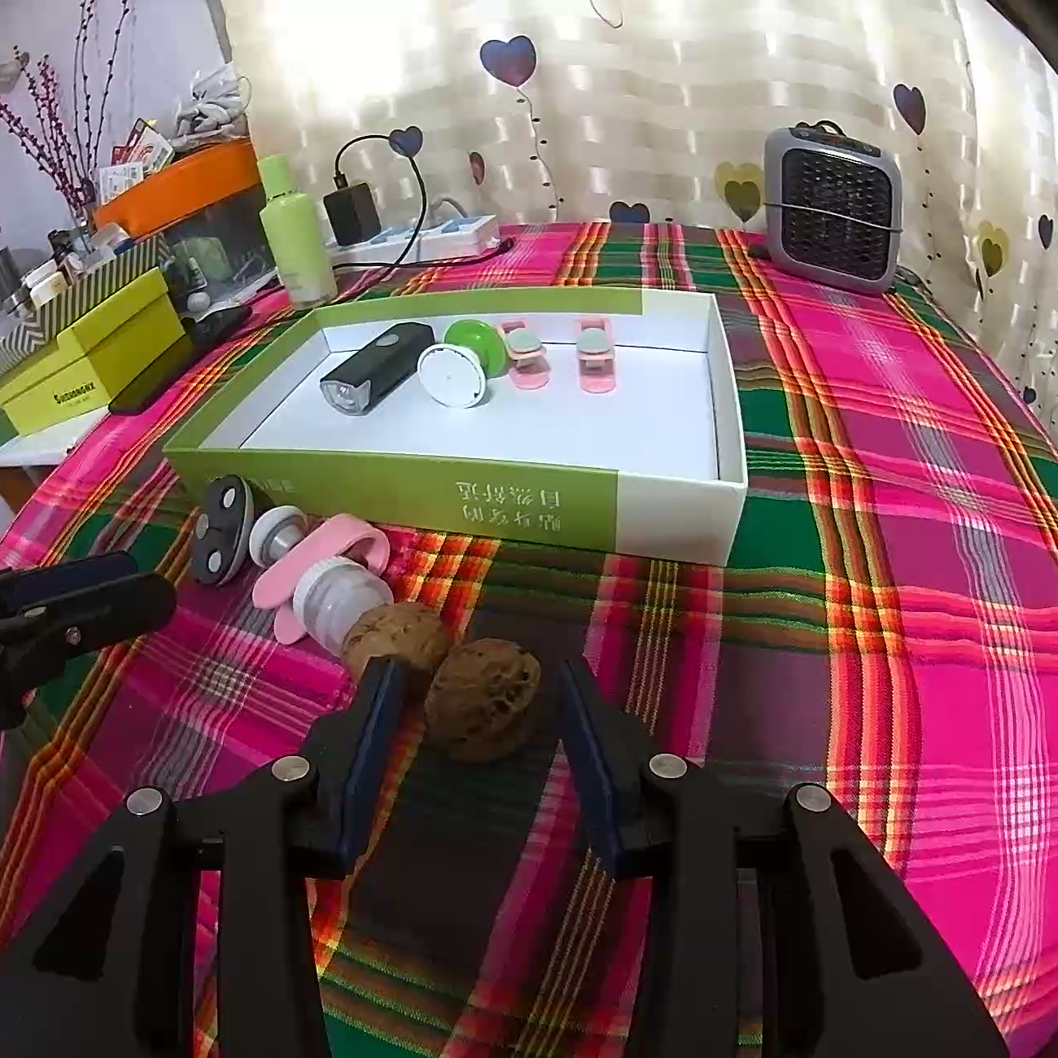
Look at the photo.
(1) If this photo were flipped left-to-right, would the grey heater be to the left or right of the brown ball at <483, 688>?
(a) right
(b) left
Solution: (b) left
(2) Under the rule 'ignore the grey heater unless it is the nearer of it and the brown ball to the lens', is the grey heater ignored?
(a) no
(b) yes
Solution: (b) yes
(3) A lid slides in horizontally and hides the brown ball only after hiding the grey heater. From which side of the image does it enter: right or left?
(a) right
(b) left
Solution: (a) right
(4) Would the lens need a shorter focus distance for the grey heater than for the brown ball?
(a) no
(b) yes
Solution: (a) no
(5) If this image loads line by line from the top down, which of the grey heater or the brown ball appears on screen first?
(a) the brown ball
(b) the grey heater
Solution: (b) the grey heater
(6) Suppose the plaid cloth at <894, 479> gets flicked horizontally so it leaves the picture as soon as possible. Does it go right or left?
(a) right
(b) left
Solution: (a) right
